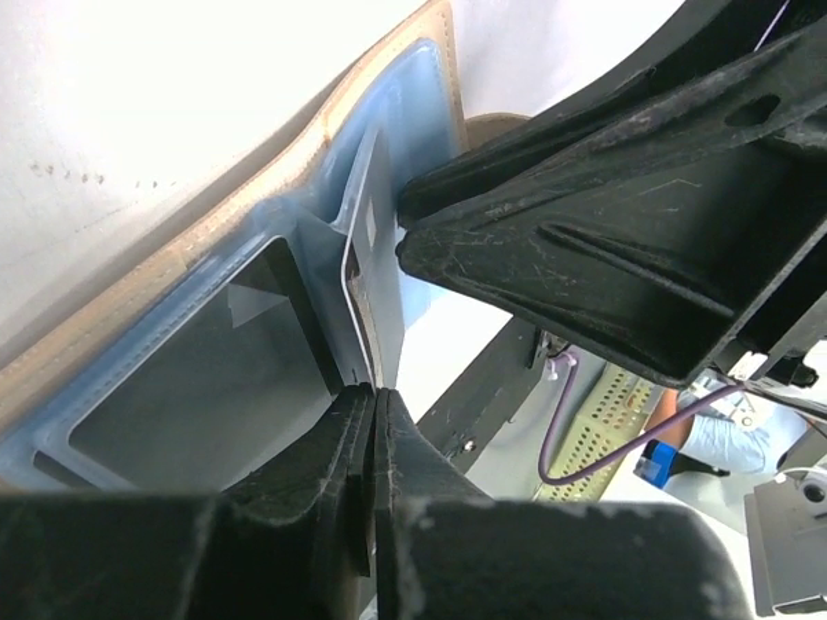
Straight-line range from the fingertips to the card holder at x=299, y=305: 3.3 cm.
